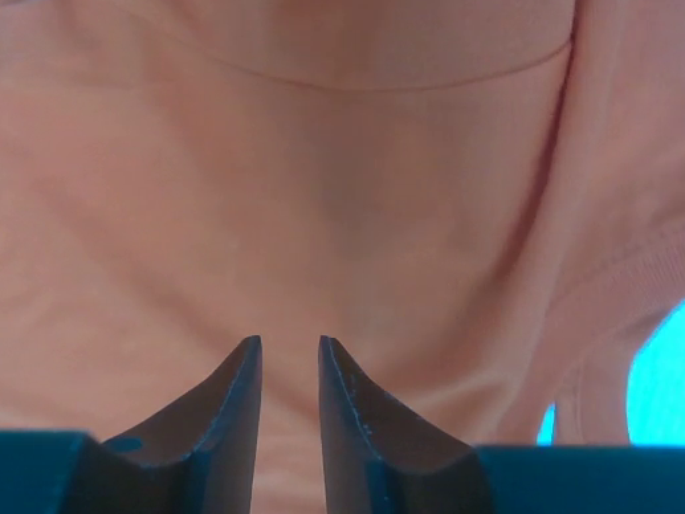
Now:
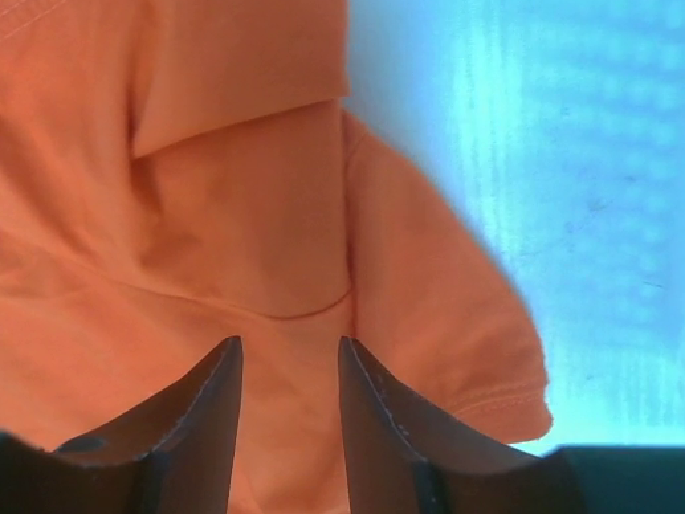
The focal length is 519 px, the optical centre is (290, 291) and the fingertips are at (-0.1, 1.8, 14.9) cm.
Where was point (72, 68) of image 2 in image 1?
out of view
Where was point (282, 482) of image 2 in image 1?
[402, 349]
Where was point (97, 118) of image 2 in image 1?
out of view
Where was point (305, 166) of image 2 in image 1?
out of view
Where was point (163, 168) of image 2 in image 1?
out of view
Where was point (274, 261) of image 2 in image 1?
[454, 13]
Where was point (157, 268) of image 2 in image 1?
[283, 39]
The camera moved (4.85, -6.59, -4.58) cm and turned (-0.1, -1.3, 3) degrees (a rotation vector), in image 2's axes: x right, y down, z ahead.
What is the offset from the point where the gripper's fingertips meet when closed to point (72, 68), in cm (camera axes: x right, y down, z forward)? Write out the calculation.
Same point in image 1: out of view, so can't triangulate
Depth by eye ≈ 16.6 cm
Right of the camera = (x - centre x) · depth / focal length = (72 - 290) · 16.6 / 519 = -7.0 cm
Down from the camera = (y - centre y) · depth / focal length = (68 - 291) · 16.6 / 519 = -7.1 cm
Offset = (right, down, depth) - fingertips = (-7.0, -7.1, 16.6) - (-0.1, 1.8, 14.9) = (-6.9, -8.9, 1.7) cm
If I closed now, would that point be between the fingertips? no
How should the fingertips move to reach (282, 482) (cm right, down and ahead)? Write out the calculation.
Same point in image 1: (402, 349)
Lens distortion: small
With the camera's turn undone = (402, 349) rotated by (0.1, 1.3, -3) degrees = (417, 342)
Shift in y = 342 - 482 = -140 px
Pixels from centre = 342 - 291 = 51 px
Depth = (focal length · move down - pixels from centre · move ahead) / shift = (519 · (-6.59) - 51 · (-4.58)) / (-140) = (-3420.21 - (-233.58)) / (-140) = -3186.63 / (-140) = 22.8 cm
Right of the camera = (x - centre x) · depth / focal length = (282 - 290) · 22.8 / 519 = -0.4 cm
Down from the camera = (y - centre y) · depth / focal length = (482 - 291) · 22.8 / 519 = 8.4 cm
Offset = (right, down, depth) - fingertips = (-0.4, 8.4, 22.8) - (-0.1, 1.8, 14.9) = (-0.3, 6.6, 7.9) cm
If I closed now, would that point be between the fingertips? no
